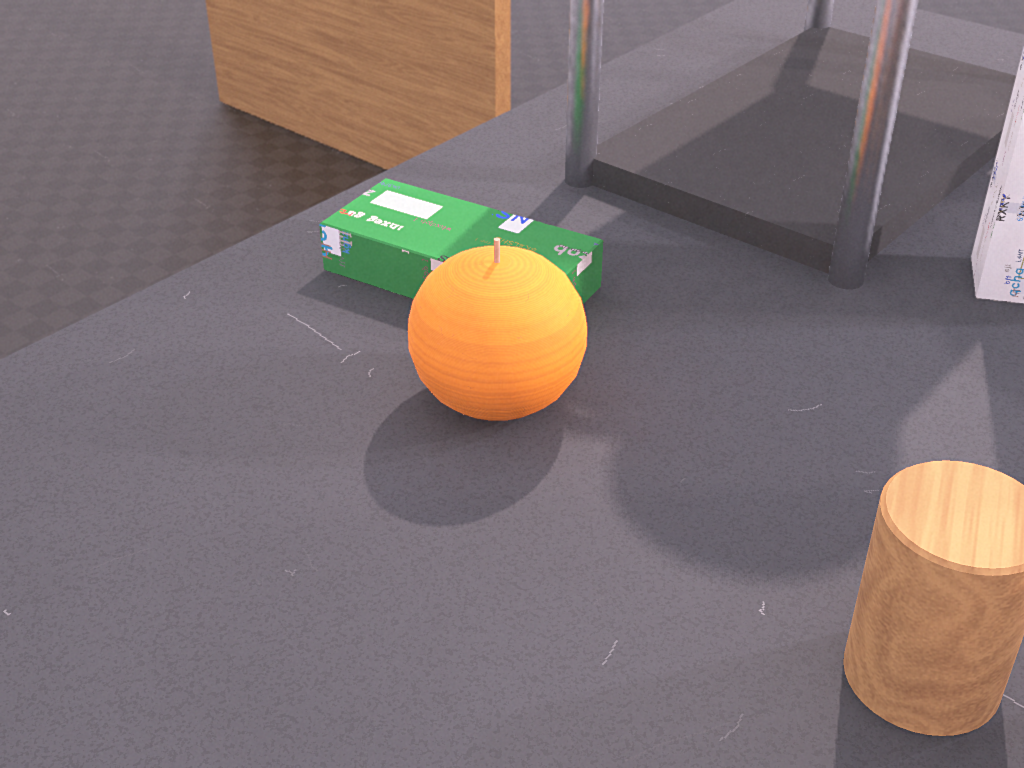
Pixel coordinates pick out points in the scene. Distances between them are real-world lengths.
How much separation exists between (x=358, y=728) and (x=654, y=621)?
0.109 meters

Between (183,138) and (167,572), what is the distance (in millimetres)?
2213

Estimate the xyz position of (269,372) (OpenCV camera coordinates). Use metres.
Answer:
(-0.108, -0.005, 0.561)

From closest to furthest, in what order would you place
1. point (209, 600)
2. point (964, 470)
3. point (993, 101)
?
point (964, 470)
point (209, 600)
point (993, 101)

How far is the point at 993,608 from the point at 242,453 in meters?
0.294

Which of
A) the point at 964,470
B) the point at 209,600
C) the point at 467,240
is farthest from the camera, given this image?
the point at 467,240

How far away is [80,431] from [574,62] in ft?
1.040

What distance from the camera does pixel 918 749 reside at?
0.397 metres

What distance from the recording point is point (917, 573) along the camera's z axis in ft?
1.207

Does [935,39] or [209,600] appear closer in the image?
[209,600]

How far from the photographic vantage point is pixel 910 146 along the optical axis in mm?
712

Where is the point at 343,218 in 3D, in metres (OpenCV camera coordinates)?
(-0.083, -0.081, 0.619)

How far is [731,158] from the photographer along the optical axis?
699 millimetres

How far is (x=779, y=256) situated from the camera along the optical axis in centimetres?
64.5

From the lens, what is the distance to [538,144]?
29.55 inches

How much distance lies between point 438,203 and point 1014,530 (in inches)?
13.66

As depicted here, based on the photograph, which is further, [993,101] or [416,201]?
[993,101]

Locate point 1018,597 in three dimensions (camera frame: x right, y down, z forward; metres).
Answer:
(0.147, 0.062, 0.366)

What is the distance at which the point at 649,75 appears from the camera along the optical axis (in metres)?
0.836

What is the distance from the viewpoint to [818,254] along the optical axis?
2.066 feet

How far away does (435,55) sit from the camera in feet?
7.181

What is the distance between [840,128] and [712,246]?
0.140 metres

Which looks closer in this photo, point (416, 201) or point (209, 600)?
point (209, 600)
